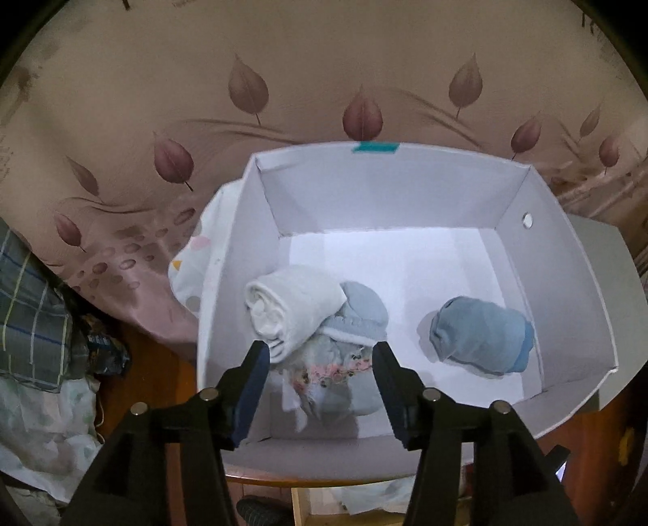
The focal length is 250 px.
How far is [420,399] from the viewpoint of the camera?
74 mm

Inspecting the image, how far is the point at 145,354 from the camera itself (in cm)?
71.2

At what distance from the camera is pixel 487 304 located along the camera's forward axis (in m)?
0.179

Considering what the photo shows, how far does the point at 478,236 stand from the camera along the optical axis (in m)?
0.267

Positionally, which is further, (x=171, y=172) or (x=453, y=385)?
(x=171, y=172)

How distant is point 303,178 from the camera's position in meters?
0.217

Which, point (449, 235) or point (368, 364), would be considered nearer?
point (368, 364)

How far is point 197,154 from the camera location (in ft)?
1.027

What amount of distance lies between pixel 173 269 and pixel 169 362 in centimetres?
49.7

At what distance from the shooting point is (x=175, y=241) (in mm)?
411

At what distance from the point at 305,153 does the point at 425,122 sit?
0.759 ft

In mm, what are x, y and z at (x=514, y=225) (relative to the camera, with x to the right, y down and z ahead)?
(237, -64, 229)

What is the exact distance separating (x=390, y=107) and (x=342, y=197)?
0.572 ft

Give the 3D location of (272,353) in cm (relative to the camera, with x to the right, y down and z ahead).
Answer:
(-3.3, 5.3, 16.8)

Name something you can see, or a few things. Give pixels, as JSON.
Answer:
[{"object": "white box", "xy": [567, 259]}]

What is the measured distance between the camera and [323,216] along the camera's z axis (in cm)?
26.2

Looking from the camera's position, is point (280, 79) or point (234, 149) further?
point (234, 149)

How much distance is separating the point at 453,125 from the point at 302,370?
392mm
